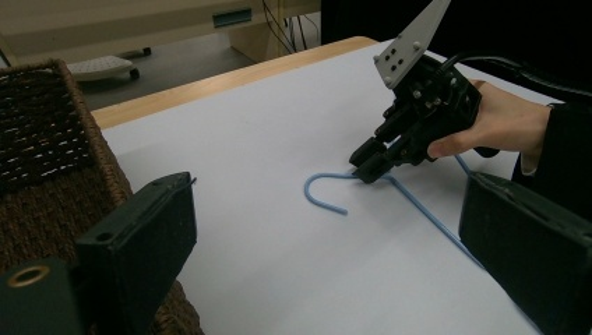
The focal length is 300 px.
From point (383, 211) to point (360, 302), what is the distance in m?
0.10

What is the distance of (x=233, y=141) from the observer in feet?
1.27

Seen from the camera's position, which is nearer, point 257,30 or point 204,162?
point 204,162

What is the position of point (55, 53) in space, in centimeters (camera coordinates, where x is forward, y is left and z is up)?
(114.7, 92.0, 43.5)

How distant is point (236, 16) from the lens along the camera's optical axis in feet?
4.92

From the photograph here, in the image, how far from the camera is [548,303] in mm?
66

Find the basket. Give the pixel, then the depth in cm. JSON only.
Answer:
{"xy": [49, 140], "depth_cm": 30.5}

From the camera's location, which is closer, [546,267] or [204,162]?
[546,267]

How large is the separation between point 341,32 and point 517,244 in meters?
1.52

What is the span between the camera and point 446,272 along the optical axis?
26.1 centimetres

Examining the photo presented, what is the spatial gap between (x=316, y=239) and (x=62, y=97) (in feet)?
0.93

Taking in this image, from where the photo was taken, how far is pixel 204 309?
0.766ft

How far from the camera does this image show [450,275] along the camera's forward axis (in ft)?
0.85

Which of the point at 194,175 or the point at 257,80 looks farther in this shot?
the point at 257,80

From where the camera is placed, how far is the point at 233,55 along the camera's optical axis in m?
2.00

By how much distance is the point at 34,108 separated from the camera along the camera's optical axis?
0.932ft

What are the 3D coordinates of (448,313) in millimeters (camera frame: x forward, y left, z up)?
(235, -119, -114)

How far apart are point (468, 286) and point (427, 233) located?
56mm

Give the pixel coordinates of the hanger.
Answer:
[307, 193]
